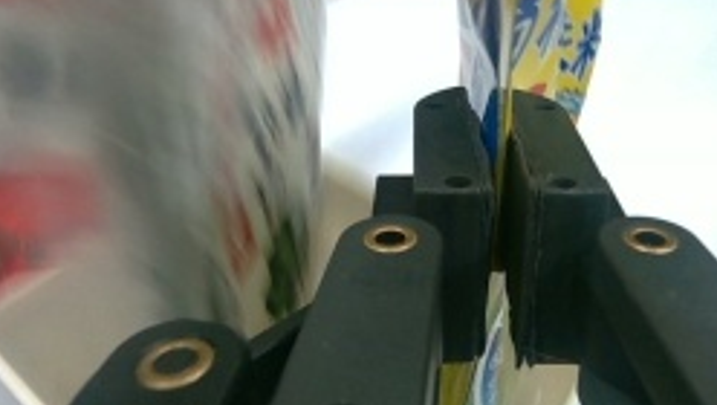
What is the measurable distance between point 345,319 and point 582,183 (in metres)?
0.038

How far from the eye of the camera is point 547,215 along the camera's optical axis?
0.266ft

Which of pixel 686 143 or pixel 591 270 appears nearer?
pixel 591 270

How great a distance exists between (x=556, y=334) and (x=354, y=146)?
0.984ft

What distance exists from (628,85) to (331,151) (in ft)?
0.737

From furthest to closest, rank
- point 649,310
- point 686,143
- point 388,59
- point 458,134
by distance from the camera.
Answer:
point 388,59
point 686,143
point 458,134
point 649,310

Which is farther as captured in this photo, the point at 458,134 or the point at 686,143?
the point at 686,143

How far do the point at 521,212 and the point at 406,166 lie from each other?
0.924 ft

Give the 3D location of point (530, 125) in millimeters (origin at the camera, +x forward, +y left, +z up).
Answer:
(98, -28, 12)

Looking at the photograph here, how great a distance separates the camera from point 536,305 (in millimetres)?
86

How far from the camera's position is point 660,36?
48.4 centimetres

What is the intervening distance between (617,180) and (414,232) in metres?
0.310

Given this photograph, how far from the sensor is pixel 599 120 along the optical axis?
1.308 ft

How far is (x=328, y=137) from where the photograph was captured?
38.8 centimetres

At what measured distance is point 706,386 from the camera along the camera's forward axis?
0.052 meters

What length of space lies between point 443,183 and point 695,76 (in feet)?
1.433

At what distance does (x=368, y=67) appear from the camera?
44.5 cm

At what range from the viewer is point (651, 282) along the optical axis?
6.6 centimetres

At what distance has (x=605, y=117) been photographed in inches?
15.77

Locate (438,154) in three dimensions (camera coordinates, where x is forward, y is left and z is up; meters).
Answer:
(0.095, -0.012, 0.007)

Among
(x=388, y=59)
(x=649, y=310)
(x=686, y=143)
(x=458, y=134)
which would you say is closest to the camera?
(x=649, y=310)

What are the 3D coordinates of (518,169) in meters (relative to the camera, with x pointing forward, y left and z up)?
(0.089, -0.023, 0.005)
